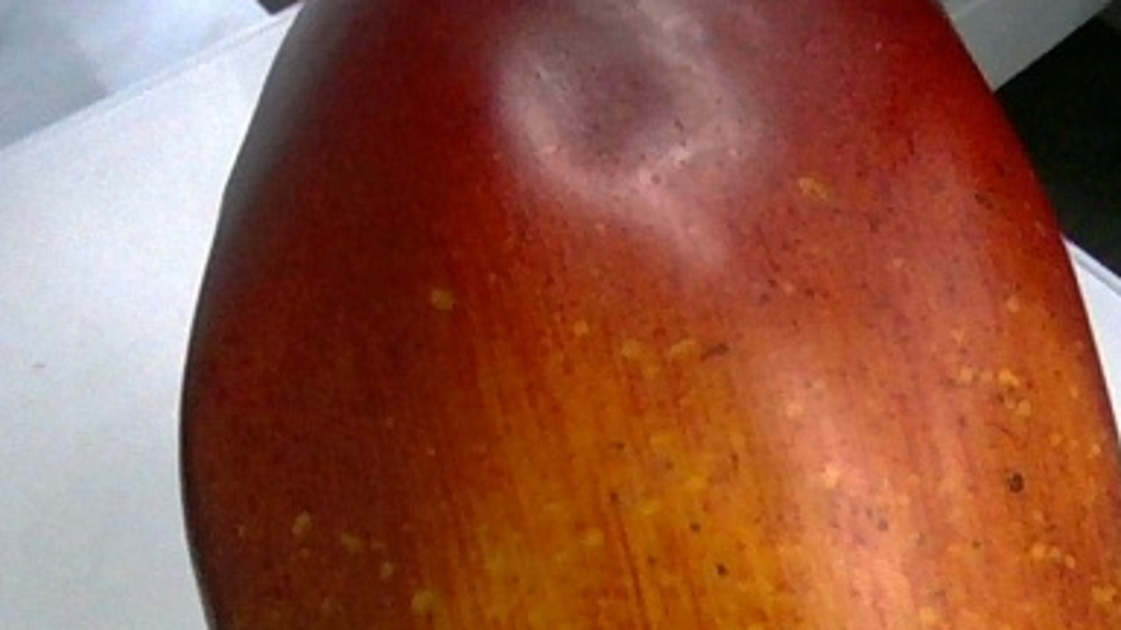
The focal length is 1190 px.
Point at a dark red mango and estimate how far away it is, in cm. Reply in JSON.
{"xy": [699, 555], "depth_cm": 6.0}
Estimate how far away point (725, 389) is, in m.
0.06
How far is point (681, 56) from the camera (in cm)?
6.7
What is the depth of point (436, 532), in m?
0.06
